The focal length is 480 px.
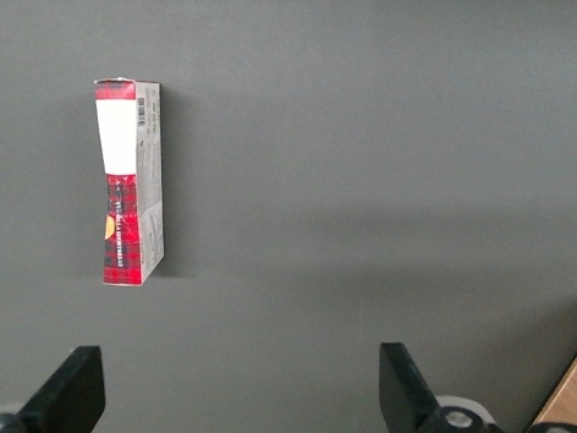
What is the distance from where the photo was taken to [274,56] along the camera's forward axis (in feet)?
1.682

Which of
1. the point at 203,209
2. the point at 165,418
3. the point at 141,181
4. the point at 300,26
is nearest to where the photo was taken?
the point at 141,181

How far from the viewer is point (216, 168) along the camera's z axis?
1.782 feet

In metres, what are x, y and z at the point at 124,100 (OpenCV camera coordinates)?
(-0.152, -0.107, 0.428)

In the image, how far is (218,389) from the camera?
2.028 feet

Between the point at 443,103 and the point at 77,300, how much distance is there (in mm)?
492

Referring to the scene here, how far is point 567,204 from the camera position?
22.40 inches

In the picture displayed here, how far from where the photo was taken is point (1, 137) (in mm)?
523

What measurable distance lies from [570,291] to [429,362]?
19.4 cm

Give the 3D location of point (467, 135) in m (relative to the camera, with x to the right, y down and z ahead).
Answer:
(0.203, -0.093, 0.542)

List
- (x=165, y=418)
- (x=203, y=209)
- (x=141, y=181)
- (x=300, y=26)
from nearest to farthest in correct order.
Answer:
(x=141, y=181), (x=300, y=26), (x=203, y=209), (x=165, y=418)

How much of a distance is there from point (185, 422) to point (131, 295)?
188mm

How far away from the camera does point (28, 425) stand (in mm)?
101

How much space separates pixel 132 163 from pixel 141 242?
0.083 metres

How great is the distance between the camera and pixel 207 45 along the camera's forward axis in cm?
50.6

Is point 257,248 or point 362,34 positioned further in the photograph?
point 257,248

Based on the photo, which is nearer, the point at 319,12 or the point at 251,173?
the point at 319,12

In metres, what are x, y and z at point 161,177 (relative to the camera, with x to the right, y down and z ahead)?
(-0.145, -0.044, 0.537)

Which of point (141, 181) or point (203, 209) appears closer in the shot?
point (141, 181)

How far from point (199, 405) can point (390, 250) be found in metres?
0.318

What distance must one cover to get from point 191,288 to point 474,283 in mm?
347

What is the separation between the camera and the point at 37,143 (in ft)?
1.727

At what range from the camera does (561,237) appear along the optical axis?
579mm
